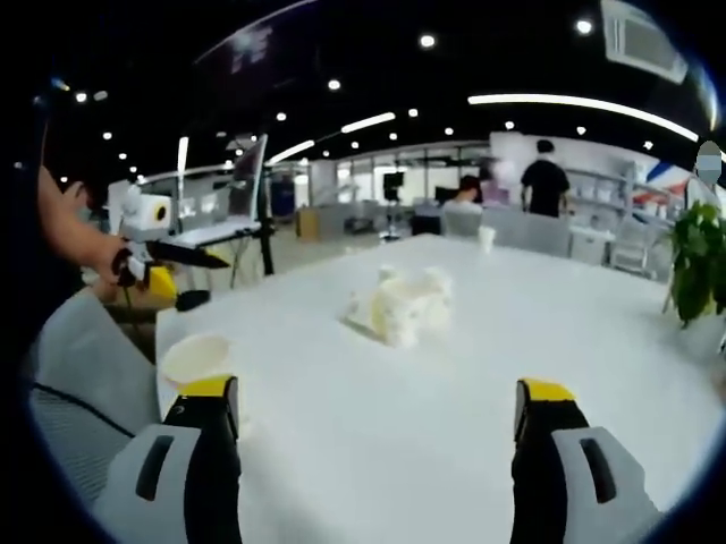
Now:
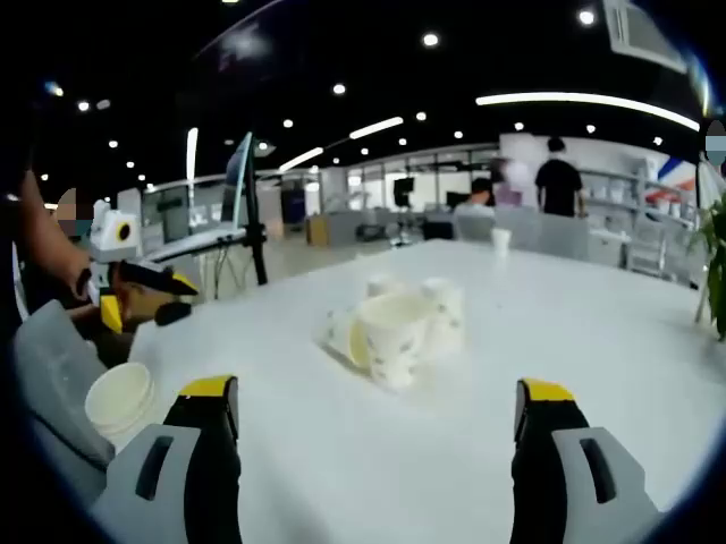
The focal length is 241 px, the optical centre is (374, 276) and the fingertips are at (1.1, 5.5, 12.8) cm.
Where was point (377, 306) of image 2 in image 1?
[391, 287]
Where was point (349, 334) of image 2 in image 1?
[371, 307]
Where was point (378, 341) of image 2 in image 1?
[395, 312]
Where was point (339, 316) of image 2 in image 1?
[361, 295]
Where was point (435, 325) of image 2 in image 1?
[432, 308]
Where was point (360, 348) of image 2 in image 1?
[379, 318]
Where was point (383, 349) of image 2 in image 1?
[399, 317]
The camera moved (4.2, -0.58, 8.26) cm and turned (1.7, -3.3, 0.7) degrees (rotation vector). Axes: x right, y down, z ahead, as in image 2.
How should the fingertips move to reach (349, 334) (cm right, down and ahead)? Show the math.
In image 1: (371, 307)
Lens distortion: small
Corrected for the turn = (371, 307) rotated by (-1.7, 3.3, -0.7) degrees = (385, 314)
Shift in x = 385 - 349 = 36 px
Pixels from centre = 385 - 374 = 11 px
Depth = (focal length * move right - pixels from centre * move ahead) / shift = (241 * 4.2 - 11 * 8.26) / 36 = (1012.2 - 90.86) / 36 = 921.34 / 36 = 25.6 cm
Right of the camera ≈ -2.6 cm
Down from the camera ≈ 6.4 cm
From the fingertips = (right, down, depth) - fingertips = (-2.6, 6.4, 25.6) - (1.1, 5.5, 12.8) = (-3.7, 0.9, 12.8) cm
Would closing now pinch that exact spot? no
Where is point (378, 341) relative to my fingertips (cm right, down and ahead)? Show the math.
In image 1: (395, 312)
Lens distortion: small
Corrected for the turn = (395, 312) rotated by (-1.7, 3.3, -0.7) degrees = (410, 319)
Shift in x = 410 - 378 = 32 px
Pixels from centre = 410 - 374 = 36 px
Depth = (focal length * move right - pixels from centre * move ahead) / shift = (241 * 4.2 - 36 * 8.26) / 32 = (1012.2 - 297.36) / 32 = 714.84 / 32 = 22.3 cm
Right of the camera ≈ 0.4 cm
Down from the camera ≈ 6.3 cm
From the fingertips = (right, down, depth) - fingertips = (0.4, 6.3, 22.3) - (1.1, 5.5, 12.8) = (-0.7, 0.8, 9.5) cm
Would closing now pinch that exact spot? no
